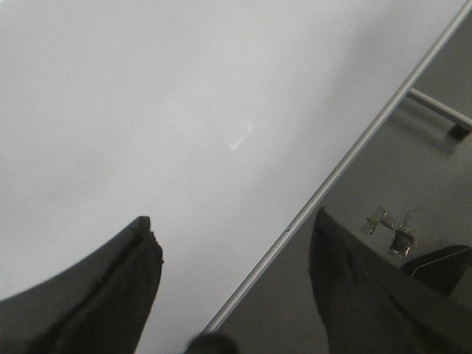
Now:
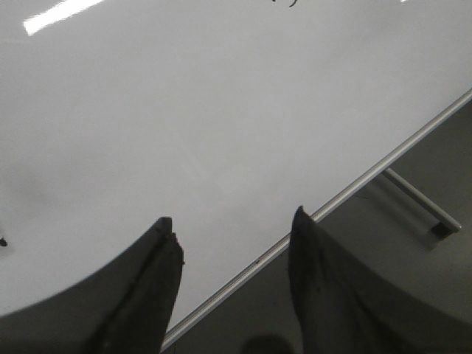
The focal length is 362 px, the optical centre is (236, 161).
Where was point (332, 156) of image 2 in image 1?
[346, 104]
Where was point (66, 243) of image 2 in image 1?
hidden
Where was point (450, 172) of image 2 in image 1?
[460, 69]
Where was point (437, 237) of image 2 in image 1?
[455, 139]
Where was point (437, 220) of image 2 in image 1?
[453, 123]
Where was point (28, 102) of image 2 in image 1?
[9, 144]
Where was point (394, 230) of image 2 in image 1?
[410, 142]
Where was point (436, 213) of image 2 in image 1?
[452, 116]
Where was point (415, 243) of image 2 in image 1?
[433, 150]
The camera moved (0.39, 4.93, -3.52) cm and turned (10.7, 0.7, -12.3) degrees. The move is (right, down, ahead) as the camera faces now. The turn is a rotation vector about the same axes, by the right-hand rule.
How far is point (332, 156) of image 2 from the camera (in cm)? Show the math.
Match in image 1: (346, 104)
Lens distortion: small
Without the rotation = (346, 104) rotated by (-10.7, -0.7, 12.3) degrees = (343, 196)
Shift in y = 196 - 156 = 40 px
Pixels from centre = 196 - 161 = 35 px
Depth = (focal length × move down - pixels from centre × move ahead) / shift = (362 × 4.93 - 35 × (-3.52)) / 40 = (1784.66 - (-123.2)) / 40 = 1907.86 / 40 = 47.7 cm
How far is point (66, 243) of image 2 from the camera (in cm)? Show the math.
Match in image 1: hidden, so can't triangulate
Depth by eye ≈ 33.8 cm
